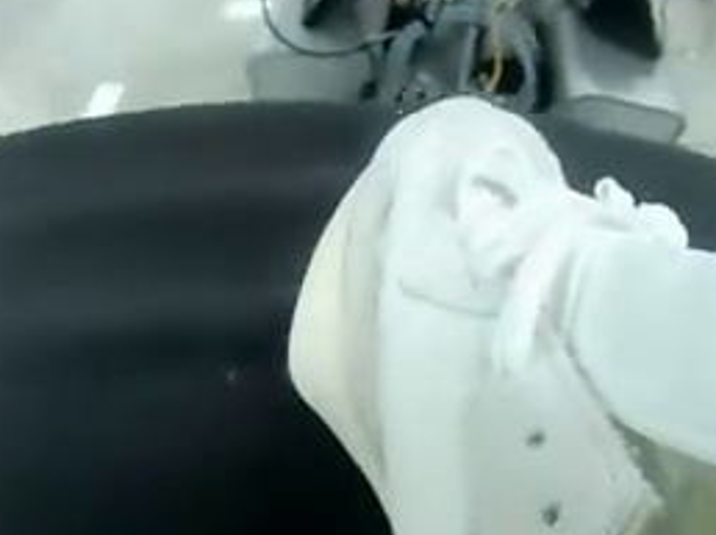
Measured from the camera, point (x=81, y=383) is 22.9 cm away.
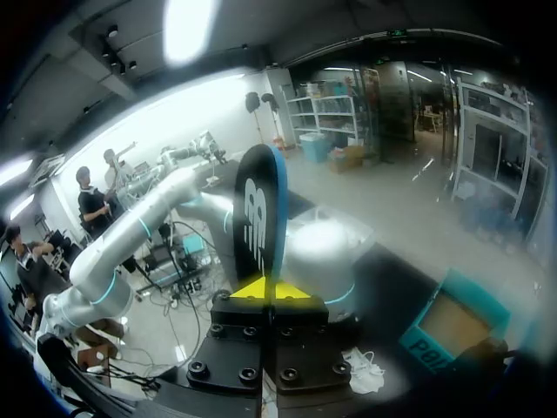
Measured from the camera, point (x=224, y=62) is 334.0 cm away.
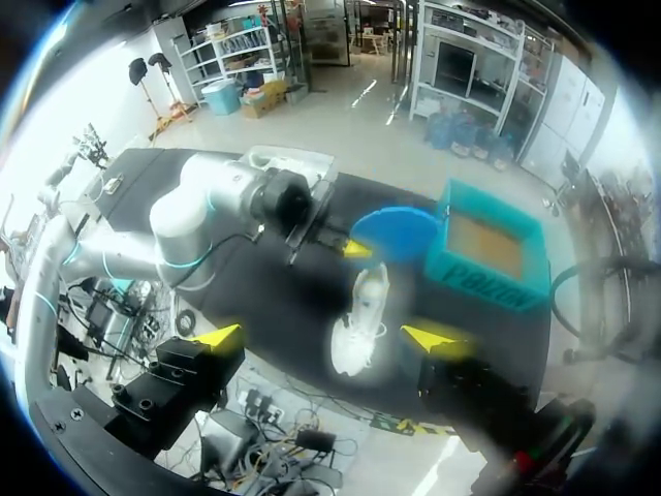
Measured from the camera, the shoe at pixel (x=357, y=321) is 46.5 cm away.
